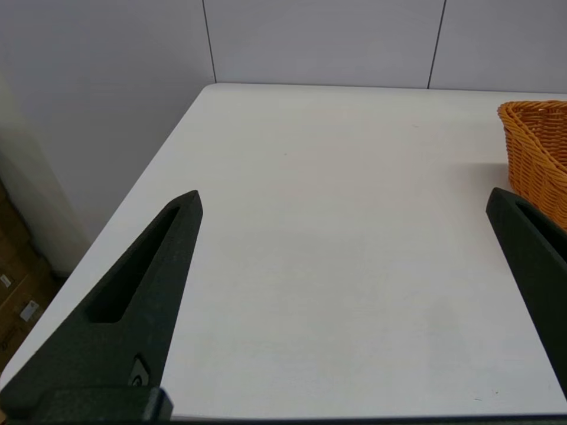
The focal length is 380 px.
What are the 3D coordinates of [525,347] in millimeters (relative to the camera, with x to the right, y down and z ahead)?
(196, 110, 287)

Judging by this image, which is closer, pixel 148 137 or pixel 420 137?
pixel 420 137

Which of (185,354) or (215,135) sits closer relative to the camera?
(185,354)

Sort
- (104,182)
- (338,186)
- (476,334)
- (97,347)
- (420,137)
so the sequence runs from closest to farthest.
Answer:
1. (97,347)
2. (476,334)
3. (338,186)
4. (420,137)
5. (104,182)

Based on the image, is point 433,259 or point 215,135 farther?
point 215,135

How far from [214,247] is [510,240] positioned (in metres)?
0.321

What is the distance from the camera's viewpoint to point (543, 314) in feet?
0.283

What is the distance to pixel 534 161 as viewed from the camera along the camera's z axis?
0.357 m

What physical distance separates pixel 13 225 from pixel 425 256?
111.0 centimetres

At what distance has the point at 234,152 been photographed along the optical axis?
530mm

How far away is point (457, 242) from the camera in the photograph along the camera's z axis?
384 millimetres

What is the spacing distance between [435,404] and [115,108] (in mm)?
769

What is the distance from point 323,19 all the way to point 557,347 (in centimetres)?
65.8

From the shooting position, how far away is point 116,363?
0.234 feet

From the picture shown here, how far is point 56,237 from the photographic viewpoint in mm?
1105

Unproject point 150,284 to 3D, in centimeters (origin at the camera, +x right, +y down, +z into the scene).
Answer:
(-2.9, 1.6, 8.7)

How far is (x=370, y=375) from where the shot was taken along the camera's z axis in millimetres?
279

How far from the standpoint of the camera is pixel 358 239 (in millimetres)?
394

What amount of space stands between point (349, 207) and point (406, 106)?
11.77 inches

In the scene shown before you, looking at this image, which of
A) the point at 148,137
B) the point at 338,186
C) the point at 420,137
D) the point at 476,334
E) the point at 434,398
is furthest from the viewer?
the point at 148,137

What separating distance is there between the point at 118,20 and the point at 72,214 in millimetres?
544

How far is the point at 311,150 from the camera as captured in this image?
1.740 feet

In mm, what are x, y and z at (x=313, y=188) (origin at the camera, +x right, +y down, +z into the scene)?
(37, -29, 465)
